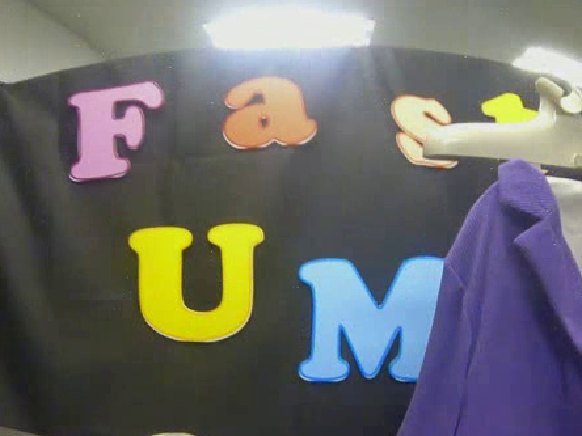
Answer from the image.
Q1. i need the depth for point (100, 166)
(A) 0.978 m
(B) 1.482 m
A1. A

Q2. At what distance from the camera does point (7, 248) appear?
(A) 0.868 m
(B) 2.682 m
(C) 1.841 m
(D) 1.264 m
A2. A

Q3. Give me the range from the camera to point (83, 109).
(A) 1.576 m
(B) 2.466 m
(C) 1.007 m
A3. C

